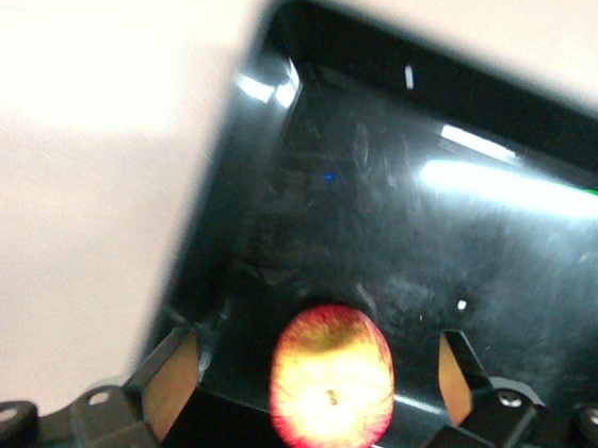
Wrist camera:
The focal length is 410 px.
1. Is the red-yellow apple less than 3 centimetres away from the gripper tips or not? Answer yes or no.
No
